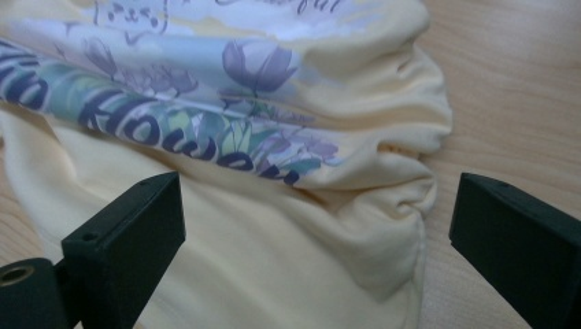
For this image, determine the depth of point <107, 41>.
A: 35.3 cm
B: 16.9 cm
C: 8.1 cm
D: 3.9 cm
B
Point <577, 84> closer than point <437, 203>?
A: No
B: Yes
A
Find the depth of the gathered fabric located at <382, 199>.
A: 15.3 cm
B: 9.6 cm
A
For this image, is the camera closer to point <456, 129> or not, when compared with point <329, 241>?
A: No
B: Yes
A
